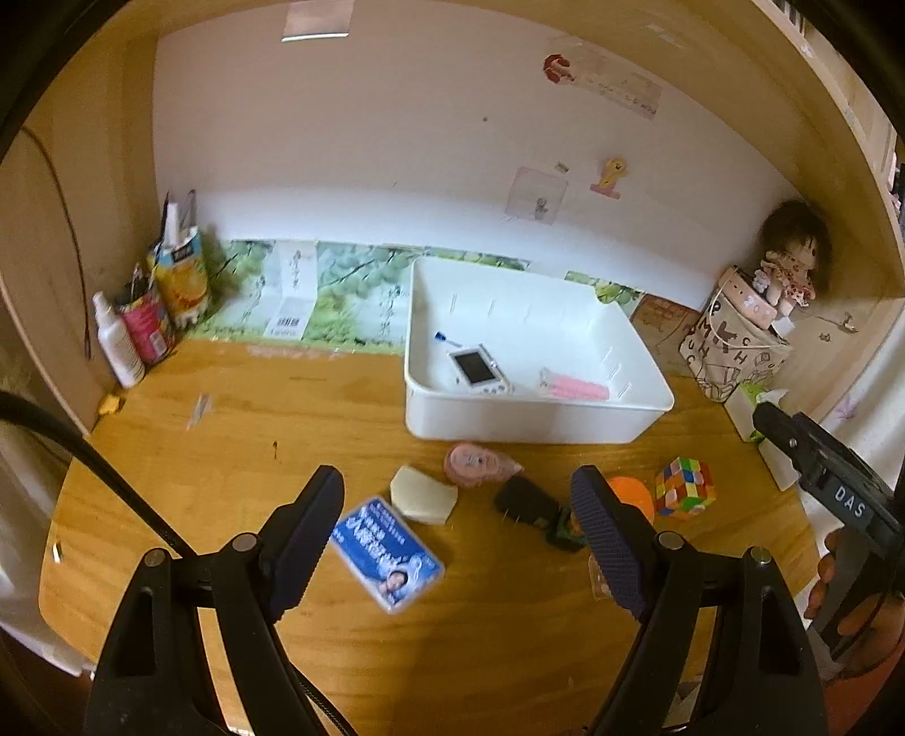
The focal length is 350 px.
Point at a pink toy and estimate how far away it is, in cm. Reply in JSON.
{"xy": [478, 462], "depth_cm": 32.8}
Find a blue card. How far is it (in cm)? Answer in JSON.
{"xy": [388, 552], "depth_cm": 23.7}
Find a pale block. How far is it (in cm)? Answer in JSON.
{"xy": [425, 494], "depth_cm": 28.7}
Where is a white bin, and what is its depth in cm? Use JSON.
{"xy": [651, 414], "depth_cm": 34.1}
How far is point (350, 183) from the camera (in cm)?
36.6
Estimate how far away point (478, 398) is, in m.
0.295
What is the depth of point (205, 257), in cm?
40.1
